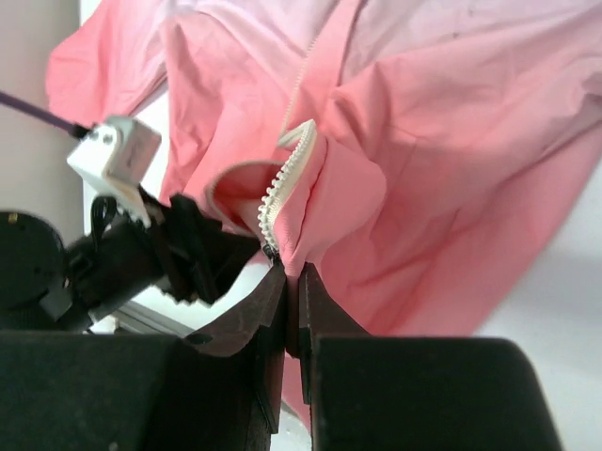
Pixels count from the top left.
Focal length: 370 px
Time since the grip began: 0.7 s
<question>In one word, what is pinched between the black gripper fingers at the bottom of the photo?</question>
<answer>fabric</answer>
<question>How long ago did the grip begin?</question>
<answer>0.7 s</answer>
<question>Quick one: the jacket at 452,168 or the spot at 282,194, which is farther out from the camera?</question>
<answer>jacket</answer>
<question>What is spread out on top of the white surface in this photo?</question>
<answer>a pink zippered garment</answer>
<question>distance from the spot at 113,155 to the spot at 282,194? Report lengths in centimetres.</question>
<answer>16.0</answer>
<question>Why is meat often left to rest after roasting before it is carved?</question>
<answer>Resting helps the meat keep more of its juices when it is cut.</answer>
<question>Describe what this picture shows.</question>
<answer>A black gripper holds a fold of a pink zippered garment over a white surface, with a second black-and-white robotic device reaching in from the left.</answer>
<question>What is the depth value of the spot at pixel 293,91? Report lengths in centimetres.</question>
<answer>35.9</answer>
